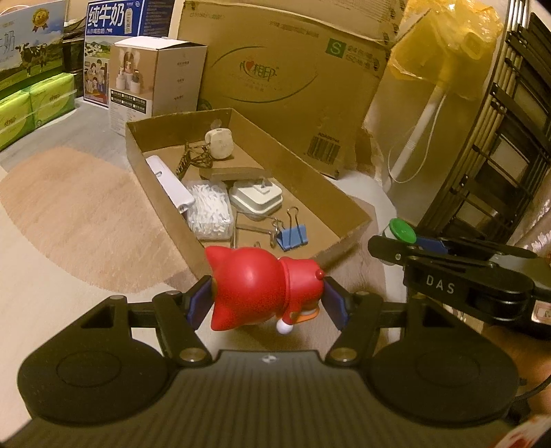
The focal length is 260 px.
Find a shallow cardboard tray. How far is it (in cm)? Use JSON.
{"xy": [241, 119], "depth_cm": 45.5}
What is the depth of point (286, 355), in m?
0.06
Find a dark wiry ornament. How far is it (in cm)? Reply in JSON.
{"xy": [193, 159], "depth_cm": 41.6}
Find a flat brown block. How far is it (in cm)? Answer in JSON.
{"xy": [238, 173], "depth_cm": 33.9}
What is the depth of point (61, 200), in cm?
27.8
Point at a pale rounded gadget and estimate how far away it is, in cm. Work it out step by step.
Pixel: (219, 144)
Edges: (209, 146), (232, 140)
Size in pixels = √((232 − 209)² + (146 − 140)²) = 24 px
True size ≈ 4.0 cm
Distance = focal length × true size ÷ size in pixels = 260 × 4.0 ÷ 24 = 43.3 cm
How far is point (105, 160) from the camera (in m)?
0.36
